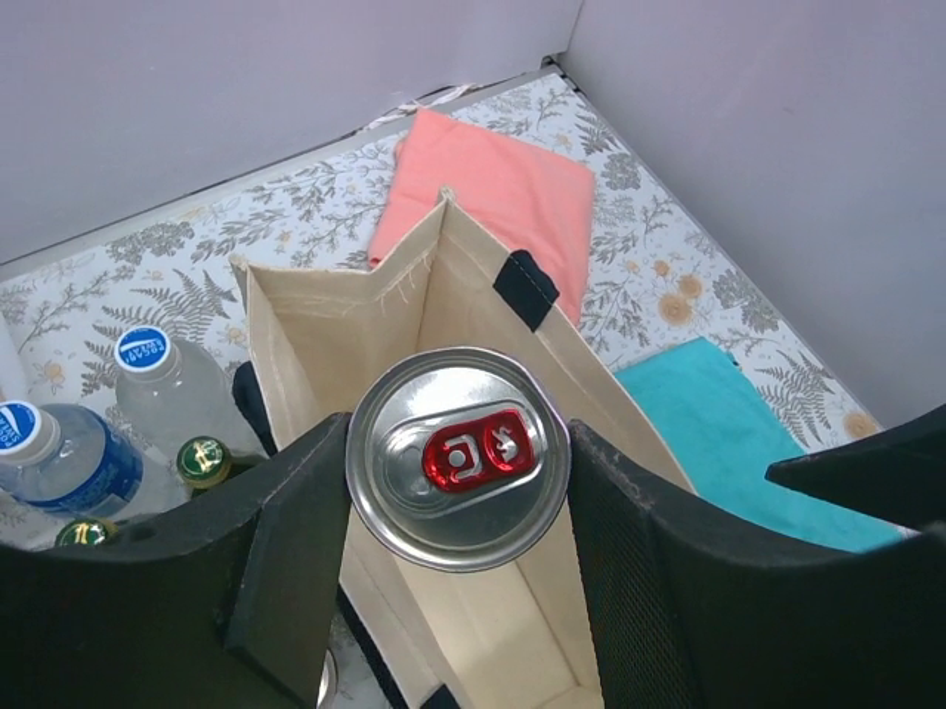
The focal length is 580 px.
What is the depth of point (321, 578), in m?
0.114
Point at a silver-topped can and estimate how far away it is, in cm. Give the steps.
Pixel: (458, 457)
Endpoints: (346, 459), (569, 459)
Size in the image = 569 − 346 = 223 px
Physical size ≈ 5.1 cm
Distance = focal length × physical size ÷ size in the image = 580 × 5.1 ÷ 223 = 13.3 cm
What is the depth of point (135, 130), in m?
0.526
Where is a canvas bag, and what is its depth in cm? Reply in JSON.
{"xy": [500, 634], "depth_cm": 47.9}
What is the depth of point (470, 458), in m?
0.130
